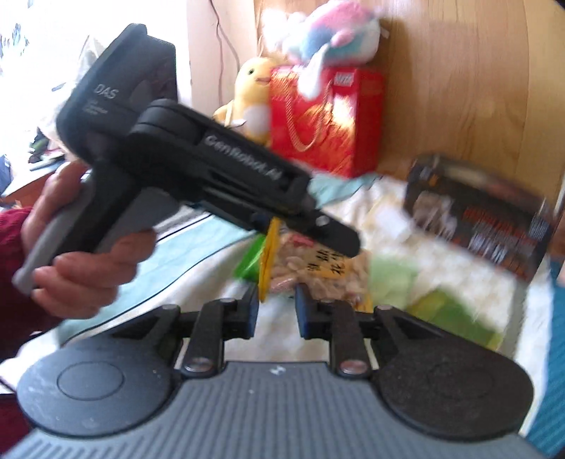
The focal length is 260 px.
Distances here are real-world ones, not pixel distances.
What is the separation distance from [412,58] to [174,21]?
28.61 inches

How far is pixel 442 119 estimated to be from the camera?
14.10 inches

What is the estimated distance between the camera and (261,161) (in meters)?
0.10

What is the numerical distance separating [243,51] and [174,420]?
0.86 meters

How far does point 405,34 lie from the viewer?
1.084 feet

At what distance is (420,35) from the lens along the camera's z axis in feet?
1.02

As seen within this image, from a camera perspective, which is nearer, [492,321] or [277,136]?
[492,321]

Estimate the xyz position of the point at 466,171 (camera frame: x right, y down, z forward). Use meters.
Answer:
(0.284, -0.083, 0.309)

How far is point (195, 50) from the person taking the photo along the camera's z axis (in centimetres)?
65.8

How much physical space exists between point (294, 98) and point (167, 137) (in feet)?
1.43

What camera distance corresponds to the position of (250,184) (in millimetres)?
97

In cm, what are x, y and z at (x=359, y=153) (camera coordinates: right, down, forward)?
(14.7, -12.9, 43.2)

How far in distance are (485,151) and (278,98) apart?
1.332ft

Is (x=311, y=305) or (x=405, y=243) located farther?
(x=405, y=243)

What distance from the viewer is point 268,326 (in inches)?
7.59

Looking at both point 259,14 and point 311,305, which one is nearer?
point 311,305

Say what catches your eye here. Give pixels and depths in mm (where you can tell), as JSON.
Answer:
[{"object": "peanut bag", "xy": [318, 272]}, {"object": "red gift bag", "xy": [325, 124], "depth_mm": 438}]

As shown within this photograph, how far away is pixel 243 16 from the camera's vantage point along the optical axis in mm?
598
